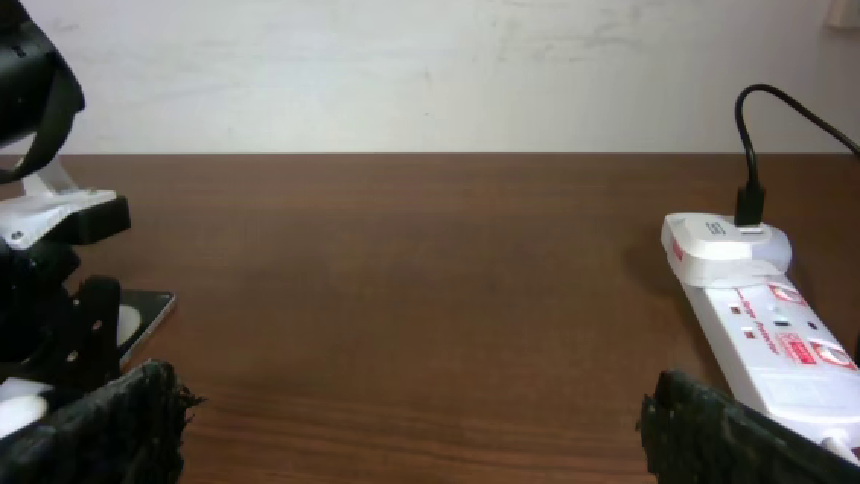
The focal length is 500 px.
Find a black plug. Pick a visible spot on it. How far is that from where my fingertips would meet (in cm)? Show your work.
Where the fingertips would meet: at (417, 389), depth ~ 9.5 cm
Black plug: at (749, 207), depth ~ 33.3 cm
Forward = object depth - fingertip depth = 33.3 - 9.5 = 23.8 cm
Right of the fingertips ~ 22.5 cm
Down from the fingertips ~ -3.5 cm
Total distance = sqrt(forward**2 + right**2 + down**2) = sqrt(23.8**2 + 22.5**2 + (-3.5)**2) = 32.9 cm
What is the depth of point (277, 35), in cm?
59.1
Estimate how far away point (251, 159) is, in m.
0.655
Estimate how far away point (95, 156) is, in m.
0.705
